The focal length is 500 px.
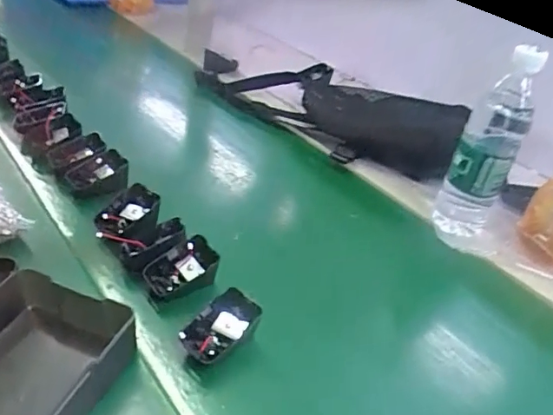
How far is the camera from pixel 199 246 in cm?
48.7

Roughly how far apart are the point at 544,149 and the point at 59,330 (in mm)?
694

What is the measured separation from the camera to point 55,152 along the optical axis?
623 millimetres

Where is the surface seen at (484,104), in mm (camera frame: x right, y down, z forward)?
(226, -111, 545)

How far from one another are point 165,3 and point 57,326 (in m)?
0.95

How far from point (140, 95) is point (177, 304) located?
717mm

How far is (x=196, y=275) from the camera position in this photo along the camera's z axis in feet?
1.59

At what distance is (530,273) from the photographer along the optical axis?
0.57 metres

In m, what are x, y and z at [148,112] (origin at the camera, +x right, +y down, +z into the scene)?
(-0.291, -0.215, 1.130)

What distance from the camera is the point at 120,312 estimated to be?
1.340ft

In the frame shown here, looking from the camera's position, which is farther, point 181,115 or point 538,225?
point 181,115

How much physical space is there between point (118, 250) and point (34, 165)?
213 mm

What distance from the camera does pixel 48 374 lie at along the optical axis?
1.321ft

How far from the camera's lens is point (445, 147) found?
66.8 cm

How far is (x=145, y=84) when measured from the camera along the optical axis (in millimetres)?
1038

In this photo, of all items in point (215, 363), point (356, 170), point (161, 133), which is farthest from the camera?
point (161, 133)

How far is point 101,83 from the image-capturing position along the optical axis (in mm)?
1191

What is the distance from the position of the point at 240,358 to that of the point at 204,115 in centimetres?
71.4

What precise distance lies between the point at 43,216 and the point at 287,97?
532 millimetres

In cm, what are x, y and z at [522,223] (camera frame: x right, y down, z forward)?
(31.1, 2.0, 63.6)

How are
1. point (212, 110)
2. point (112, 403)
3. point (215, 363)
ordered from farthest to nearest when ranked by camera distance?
1. point (212, 110)
2. point (215, 363)
3. point (112, 403)

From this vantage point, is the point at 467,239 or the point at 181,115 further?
the point at 181,115
